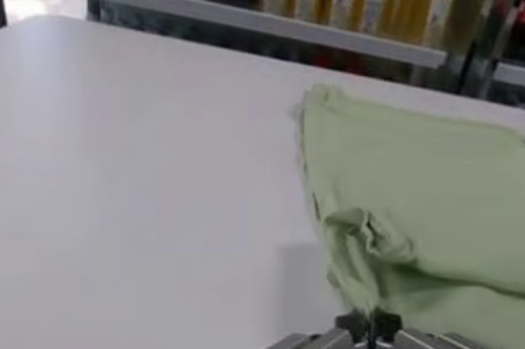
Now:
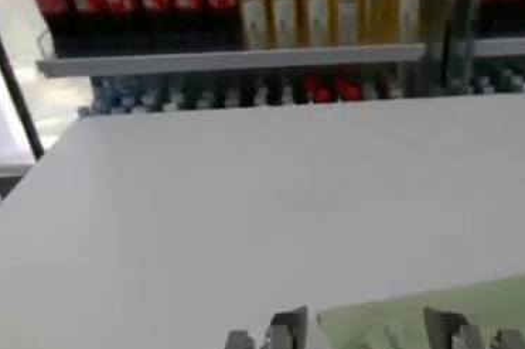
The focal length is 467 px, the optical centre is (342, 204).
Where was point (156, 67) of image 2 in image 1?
[160, 5]
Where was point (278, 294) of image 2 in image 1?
[214, 256]
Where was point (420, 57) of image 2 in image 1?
[439, 65]
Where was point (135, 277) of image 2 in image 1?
[37, 193]
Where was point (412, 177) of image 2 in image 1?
[410, 166]
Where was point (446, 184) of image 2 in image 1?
[448, 183]
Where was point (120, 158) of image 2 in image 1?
[76, 65]
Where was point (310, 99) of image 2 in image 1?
hidden
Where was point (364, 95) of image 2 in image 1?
hidden
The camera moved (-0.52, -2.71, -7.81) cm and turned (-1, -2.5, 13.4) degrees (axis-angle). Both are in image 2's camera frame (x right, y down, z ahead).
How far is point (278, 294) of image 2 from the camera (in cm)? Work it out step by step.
Same point in image 1: (214, 256)
Lens distortion: small
Without the rotation = (214, 256) rotated by (1, 2.5, -13.4) degrees = (250, 273)
Disparity in x = 250 - 278 = -28 px
Pixels from centre = 250 - 342 = -92 px
Depth = (focal length * move right - pixels from centre * move ahead) / disparity = (467 * (-0.52) - (-92) * (-7.81)) / (-28) = (-242.84 - 718.52) / (-28) = -961.36 / (-28) = 34.3 cm
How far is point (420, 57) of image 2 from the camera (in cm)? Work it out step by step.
Same point in image 1: (439, 65)
Lens distortion: small
Without the rotation = (439, 65) rotated by (1, 2.5, -13.4) degrees = (424, 34)
Disparity in y = 34 - 57 = -23 px
Pixels from centre = 34 - 204 = -170 px
Depth = (focal length * move down - pixels from centre * move ahead) / disparity = (467 * (-2.71) - (-170) * (-7.81)) / (-23) = (-1265.57 - 1327.7) / (-23) = -2593.27 / (-23) = 112.8 cm
